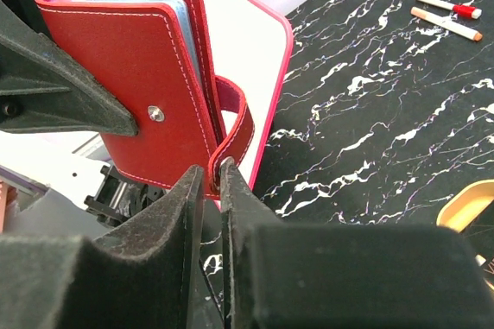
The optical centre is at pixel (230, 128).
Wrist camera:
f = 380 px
camera frame (x right, y down, z forward): where is the wallet relative to the fingertip point, in cm?
Answer: (-3.6, -5.4, -0.5)
